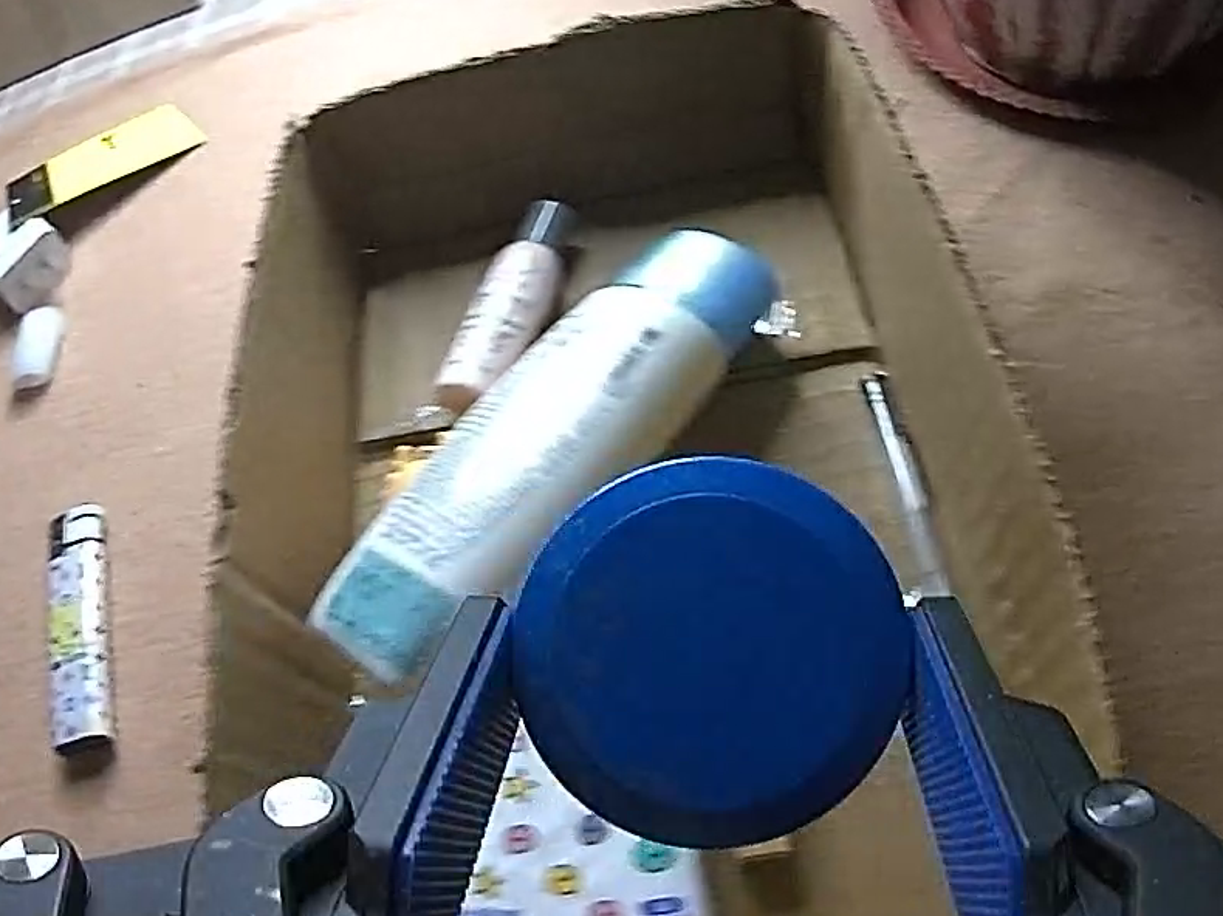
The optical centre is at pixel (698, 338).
Write the position of the white bottle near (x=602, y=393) relative to the camera as x, y, z, in m, using the axes x right, y down, z forward.
=> -0.024, 0.004, 0.224
how far is the round blue lid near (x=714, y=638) from the camera along each axis (x right, y down, z forward)? give three numbers in m.
=> 0.001, 0.031, 0.112
